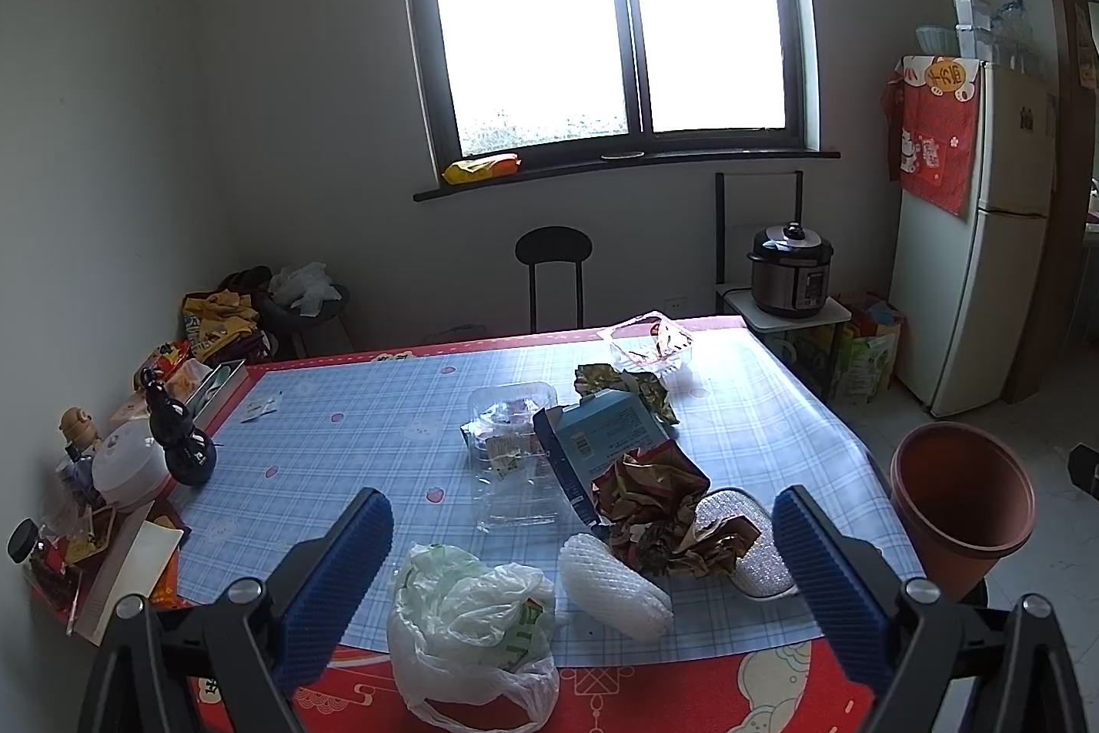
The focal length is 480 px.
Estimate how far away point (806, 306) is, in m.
1.440
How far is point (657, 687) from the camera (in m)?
0.348
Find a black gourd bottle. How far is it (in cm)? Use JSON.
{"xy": [188, 450], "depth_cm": 57.8}
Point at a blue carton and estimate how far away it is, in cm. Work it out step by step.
Pixel: (581, 439)
Endpoints: (556, 475), (656, 419)
Size in the image = √((656 − 556)² + (475 − 419)²) = 115 px
True size ≈ 13.6 cm
Distance from the camera = focal length × true size / size in the image = 480 × 13.6 / 115 = 56.8 cm
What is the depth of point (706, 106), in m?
1.595
